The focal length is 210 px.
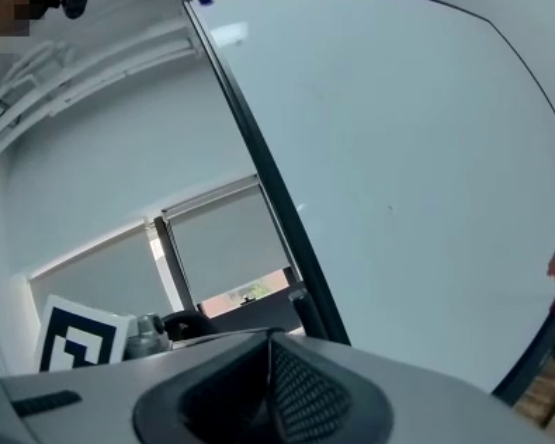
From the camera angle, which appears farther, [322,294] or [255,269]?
[255,269]

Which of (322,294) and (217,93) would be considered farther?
(217,93)

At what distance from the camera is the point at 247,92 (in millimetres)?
253

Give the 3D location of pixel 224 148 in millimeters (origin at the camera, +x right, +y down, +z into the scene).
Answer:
(-362, -511, 1397)

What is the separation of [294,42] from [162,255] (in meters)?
1.421

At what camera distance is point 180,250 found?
1.340m

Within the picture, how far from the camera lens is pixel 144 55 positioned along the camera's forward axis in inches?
44.05

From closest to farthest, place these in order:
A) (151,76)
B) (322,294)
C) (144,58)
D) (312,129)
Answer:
(322,294) → (312,129) → (144,58) → (151,76)

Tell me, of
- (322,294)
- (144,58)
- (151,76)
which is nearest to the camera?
(322,294)

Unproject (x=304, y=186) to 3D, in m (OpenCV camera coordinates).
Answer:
(0.030, -0.040, 0.236)

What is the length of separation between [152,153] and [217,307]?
117.5cm

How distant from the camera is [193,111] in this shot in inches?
55.40

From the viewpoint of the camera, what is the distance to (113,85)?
1.358 meters

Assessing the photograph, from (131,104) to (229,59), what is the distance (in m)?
1.683

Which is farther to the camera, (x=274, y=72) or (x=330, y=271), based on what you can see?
(x=274, y=72)

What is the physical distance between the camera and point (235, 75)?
10.12 inches

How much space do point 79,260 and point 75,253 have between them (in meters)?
0.063

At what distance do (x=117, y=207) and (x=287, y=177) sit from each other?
1487 mm

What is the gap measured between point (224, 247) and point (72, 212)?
118.7 centimetres

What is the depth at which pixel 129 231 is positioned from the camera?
1.280m

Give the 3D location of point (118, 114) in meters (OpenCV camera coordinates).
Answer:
(-1.228, -0.865, 1.327)

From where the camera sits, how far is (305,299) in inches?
8.01

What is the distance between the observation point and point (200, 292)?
4.336ft
